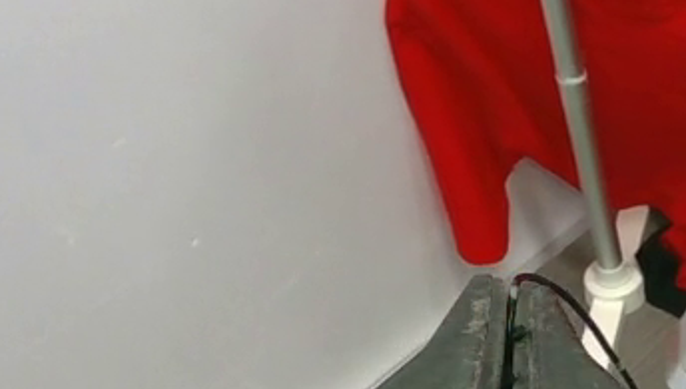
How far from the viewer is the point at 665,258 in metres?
0.779

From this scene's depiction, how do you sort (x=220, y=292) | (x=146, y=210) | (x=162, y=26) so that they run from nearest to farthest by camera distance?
(x=162, y=26) → (x=146, y=210) → (x=220, y=292)

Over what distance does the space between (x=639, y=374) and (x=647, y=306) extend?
0.078 metres

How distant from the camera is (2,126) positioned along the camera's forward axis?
0.586 metres

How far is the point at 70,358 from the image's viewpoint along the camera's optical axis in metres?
0.669

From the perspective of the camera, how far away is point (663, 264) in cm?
77.7

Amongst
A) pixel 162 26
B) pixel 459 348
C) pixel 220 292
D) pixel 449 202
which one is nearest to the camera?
pixel 459 348

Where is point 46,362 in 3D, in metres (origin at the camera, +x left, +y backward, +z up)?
(0.203, -0.661, -0.118)

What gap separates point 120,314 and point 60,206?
9.9cm

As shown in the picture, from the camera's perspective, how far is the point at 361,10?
675 mm

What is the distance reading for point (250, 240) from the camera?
70.6 cm

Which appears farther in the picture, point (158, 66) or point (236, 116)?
point (236, 116)

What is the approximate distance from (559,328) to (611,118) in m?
0.609

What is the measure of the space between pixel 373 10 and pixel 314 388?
0.343 m

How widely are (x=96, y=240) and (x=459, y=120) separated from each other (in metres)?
0.292

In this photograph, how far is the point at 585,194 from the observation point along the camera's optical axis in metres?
0.712

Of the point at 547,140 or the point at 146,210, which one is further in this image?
the point at 547,140

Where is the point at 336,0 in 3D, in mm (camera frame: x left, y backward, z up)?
(2, -660, 145)

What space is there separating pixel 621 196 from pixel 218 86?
397 millimetres

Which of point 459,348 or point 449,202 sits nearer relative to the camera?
point 459,348

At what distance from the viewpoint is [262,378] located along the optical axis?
0.766 m

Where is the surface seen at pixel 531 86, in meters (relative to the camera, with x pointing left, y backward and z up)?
(-0.155, -0.695, 0.089)

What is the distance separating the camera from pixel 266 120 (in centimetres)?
67.2
